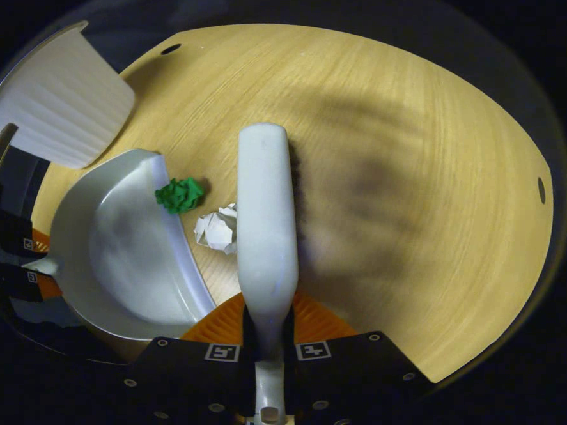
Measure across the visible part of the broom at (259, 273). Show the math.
Physical size ~ 3.3 cm
Endpoints: (238, 275), (298, 272)
Size in the image = sqrt((298 - 238)**2 + (275 - 272)**2) = 60 px
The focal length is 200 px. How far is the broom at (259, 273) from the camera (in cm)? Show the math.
Distance = focal length * physical size / size in the image = 200 * 3.3 / 60 = 11.0 cm
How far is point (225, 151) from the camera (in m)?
0.193
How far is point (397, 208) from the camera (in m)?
0.150
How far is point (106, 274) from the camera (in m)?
0.188
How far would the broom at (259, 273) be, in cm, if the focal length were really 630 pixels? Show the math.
Distance = focal length * physical size / size in the image = 630 * 3.3 / 60 = 34.6 cm
